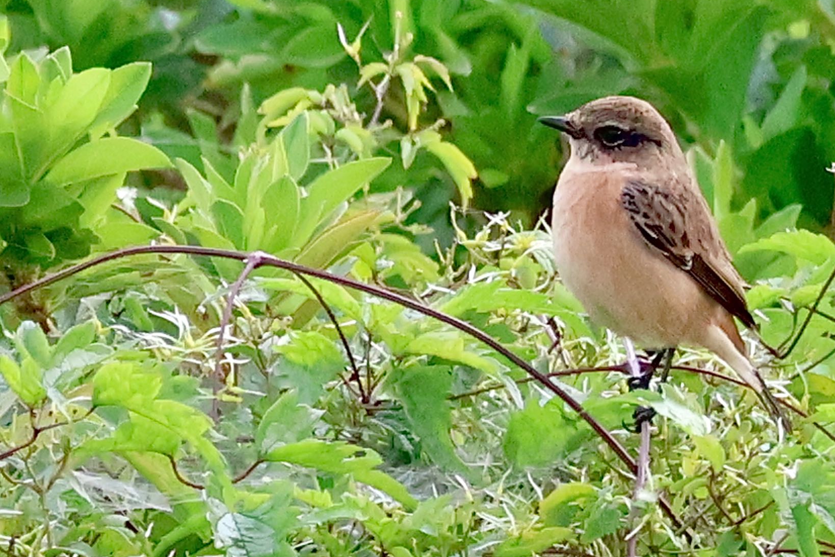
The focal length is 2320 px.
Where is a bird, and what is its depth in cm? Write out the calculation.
Position in the image: (647, 241)
Edges: (578, 109), (785, 428)
Span in pixels = sqrt((785 - 578)^2 + (428 - 109)^2) = 380 px
Real span ≈ 13.0 cm
Depth = focal length * real span / span in pixels = 2320 * 13.0 / 380 = 79.4 cm
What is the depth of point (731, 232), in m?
0.719
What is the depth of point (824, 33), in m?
0.796
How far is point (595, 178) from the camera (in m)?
0.804
